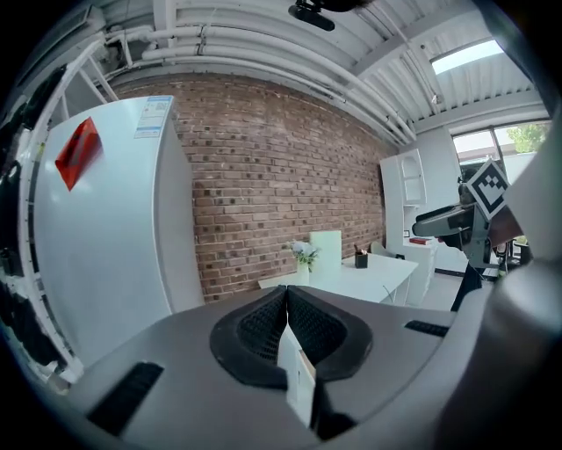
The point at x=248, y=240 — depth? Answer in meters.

0.879 meters

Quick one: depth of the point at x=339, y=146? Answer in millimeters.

1223 millimeters

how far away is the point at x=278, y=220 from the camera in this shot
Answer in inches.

38.0 inches

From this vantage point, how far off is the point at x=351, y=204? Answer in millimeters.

1304 millimeters

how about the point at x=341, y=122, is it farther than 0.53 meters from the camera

yes

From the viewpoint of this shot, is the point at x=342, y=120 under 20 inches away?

no

